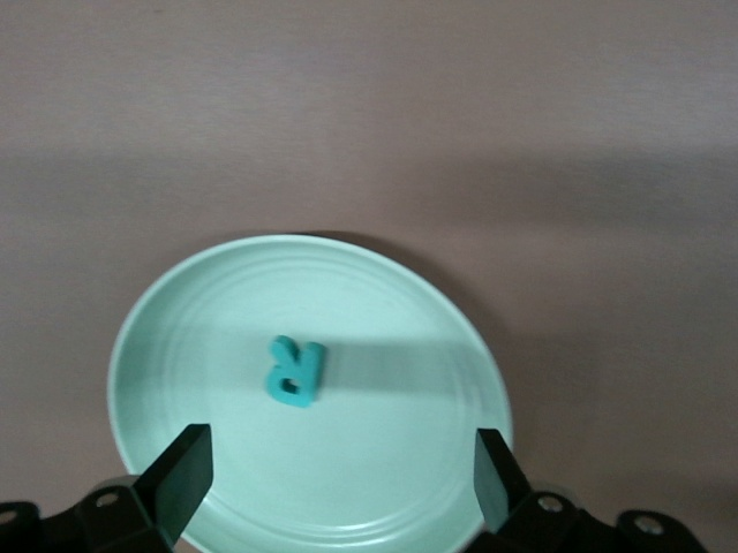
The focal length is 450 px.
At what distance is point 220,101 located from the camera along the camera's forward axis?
0.20 m

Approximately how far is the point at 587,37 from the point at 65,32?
0.755 ft

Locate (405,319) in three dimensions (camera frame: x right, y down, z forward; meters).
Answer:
(0.016, 0.019, 0.218)

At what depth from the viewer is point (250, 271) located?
216 millimetres

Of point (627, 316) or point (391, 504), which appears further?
point (391, 504)

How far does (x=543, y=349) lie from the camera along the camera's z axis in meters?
0.22

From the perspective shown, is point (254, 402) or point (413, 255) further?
point (254, 402)

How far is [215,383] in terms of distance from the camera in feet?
0.80

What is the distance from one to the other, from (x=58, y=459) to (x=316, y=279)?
0.21 m

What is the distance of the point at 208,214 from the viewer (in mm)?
220

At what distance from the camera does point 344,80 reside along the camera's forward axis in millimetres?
196

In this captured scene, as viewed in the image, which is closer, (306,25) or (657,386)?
(306,25)

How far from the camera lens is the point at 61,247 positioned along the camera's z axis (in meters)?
0.23

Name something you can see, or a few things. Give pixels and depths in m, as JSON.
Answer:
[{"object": "mint green plate", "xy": [173, 334], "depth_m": 0.230}]

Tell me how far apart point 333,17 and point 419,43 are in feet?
0.12

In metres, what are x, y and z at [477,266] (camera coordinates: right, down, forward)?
(0.050, -0.007, 0.213)

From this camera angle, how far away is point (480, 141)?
0.648ft

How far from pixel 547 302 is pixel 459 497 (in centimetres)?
10.9
